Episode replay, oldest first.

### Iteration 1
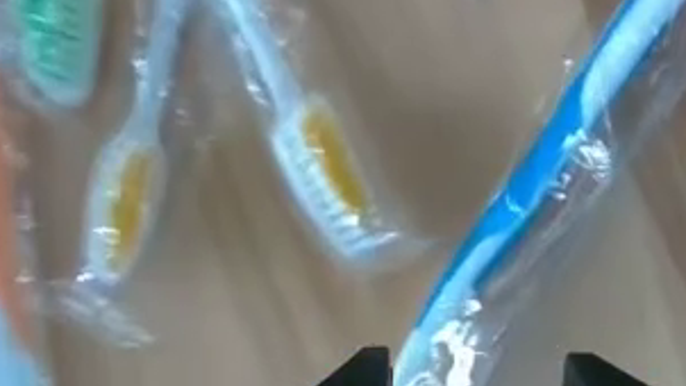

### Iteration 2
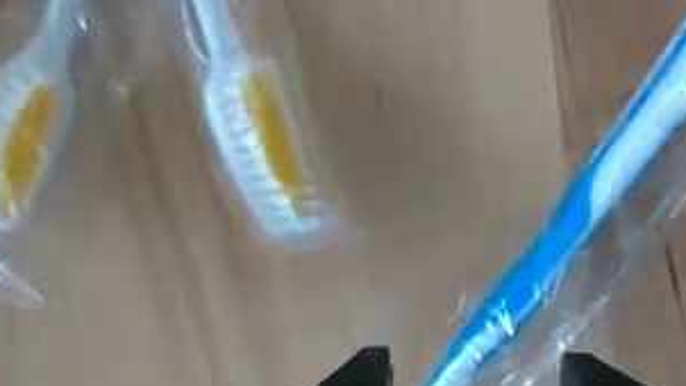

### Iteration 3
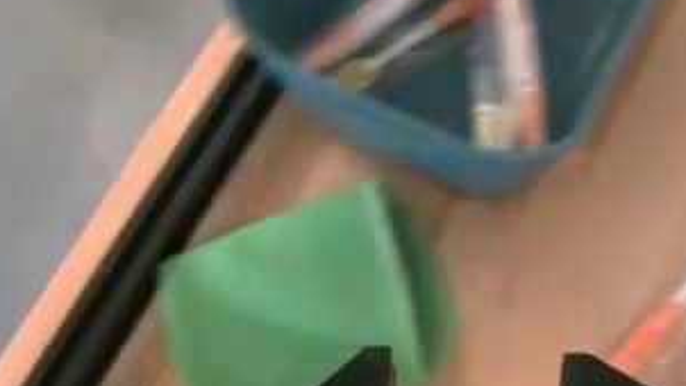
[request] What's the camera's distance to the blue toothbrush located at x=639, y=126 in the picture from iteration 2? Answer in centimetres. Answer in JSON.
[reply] {"estimate_cm": 14.2}
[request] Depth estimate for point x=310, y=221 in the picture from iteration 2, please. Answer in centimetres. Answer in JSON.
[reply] {"estimate_cm": 13.3}
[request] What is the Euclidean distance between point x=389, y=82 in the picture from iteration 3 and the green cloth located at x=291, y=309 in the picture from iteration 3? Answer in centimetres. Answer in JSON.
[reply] {"estimate_cm": 11.0}
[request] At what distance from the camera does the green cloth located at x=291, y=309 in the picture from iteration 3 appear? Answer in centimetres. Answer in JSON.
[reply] {"estimate_cm": 29.4}
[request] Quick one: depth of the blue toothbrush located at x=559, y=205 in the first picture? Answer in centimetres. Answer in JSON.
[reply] {"estimate_cm": 14.8}
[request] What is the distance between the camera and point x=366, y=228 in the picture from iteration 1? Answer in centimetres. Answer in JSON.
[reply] {"estimate_cm": 14.6}
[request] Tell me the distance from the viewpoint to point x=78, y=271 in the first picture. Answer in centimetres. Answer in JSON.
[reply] {"estimate_cm": 16.6}
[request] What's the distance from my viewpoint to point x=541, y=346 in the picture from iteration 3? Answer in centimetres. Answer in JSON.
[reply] {"estimate_cm": 29.1}
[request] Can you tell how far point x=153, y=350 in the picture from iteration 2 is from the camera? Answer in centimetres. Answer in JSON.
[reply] {"estimate_cm": 15.2}
